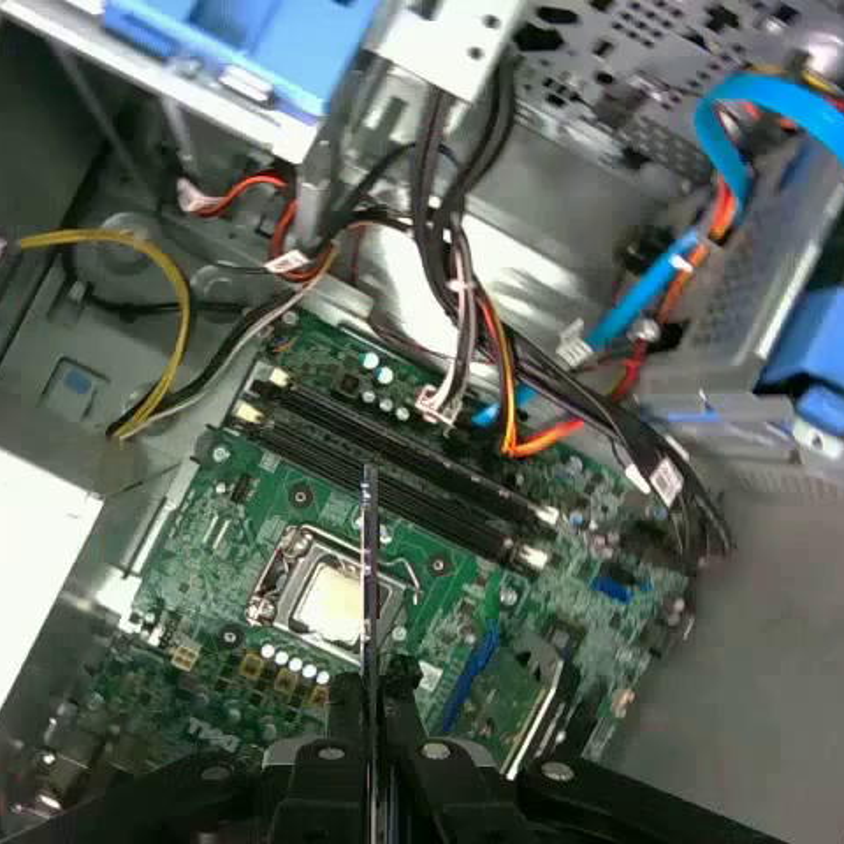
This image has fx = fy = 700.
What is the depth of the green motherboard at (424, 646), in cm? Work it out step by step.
Physical size ≈ 25.3 cm
Edge pixels: (173, 515), (608, 743)
Size in the image = √((608 − 173)² + (743 − 515)²) = 491 px
Distance from the camera = focal length × physical size ÷ size in the image = 700 × 25.3 ÷ 491 = 36.1 cm
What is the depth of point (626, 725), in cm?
35.0
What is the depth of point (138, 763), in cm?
33.6
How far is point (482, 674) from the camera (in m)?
0.351
